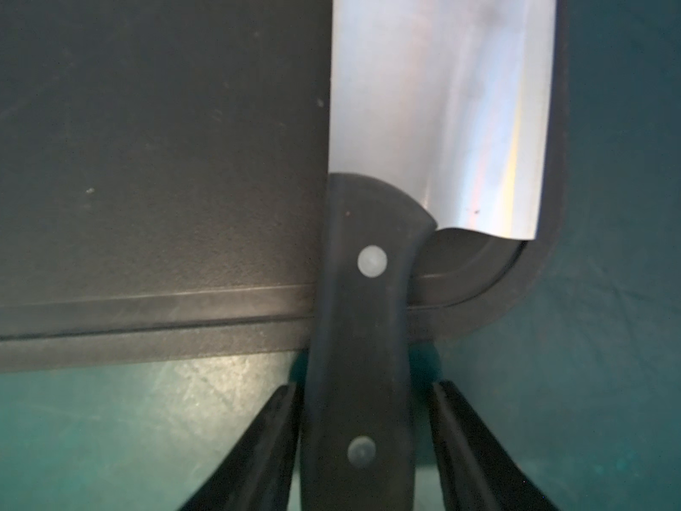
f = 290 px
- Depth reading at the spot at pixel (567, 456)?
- I'd say 10.0 centimetres.
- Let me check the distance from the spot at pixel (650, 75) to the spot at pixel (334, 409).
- approx 14.2 centimetres
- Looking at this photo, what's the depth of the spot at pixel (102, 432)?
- Somewhere near 10.3 centimetres.
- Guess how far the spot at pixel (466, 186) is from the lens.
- Roughly 8.5 centimetres.
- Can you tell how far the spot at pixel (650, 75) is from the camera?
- Estimated at 8.8 centimetres.
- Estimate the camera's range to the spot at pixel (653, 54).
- The depth is 8.7 centimetres.
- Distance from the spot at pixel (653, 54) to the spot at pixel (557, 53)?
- I'd say 3.4 centimetres.
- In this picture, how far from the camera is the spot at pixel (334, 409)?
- 7.8 centimetres, roughly.
